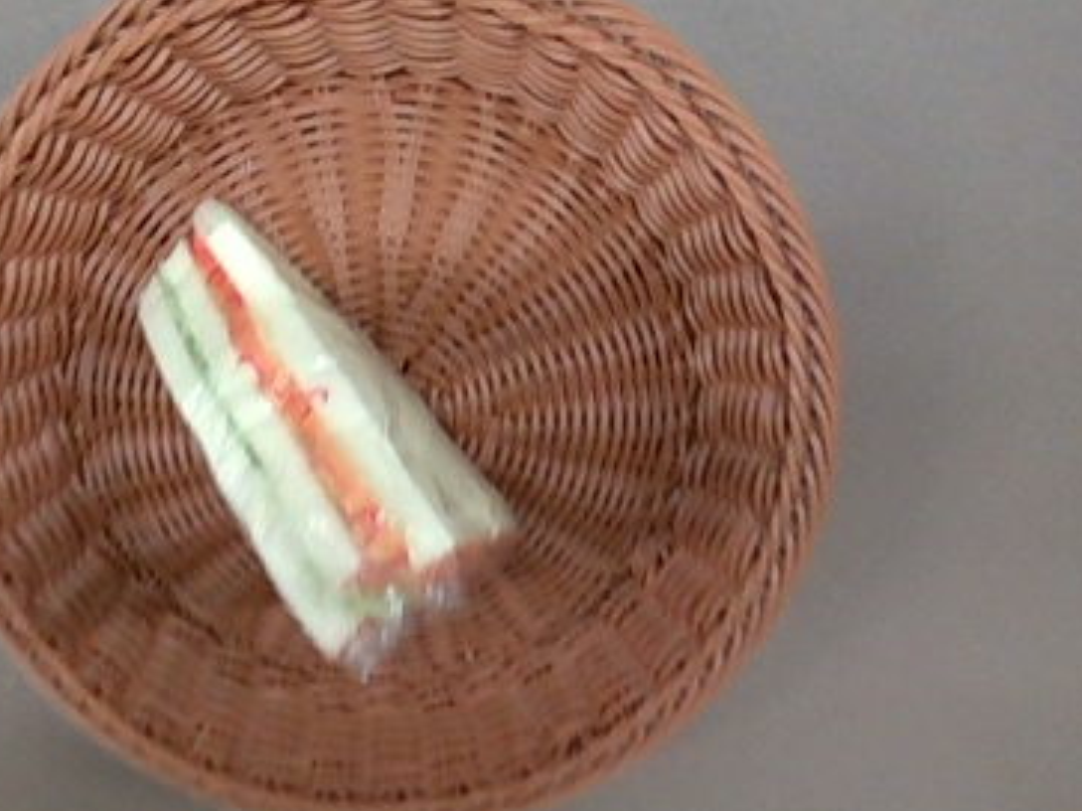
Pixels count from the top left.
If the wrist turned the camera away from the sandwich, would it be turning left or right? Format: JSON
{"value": "right"}
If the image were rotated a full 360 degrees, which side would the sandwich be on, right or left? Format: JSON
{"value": "left"}
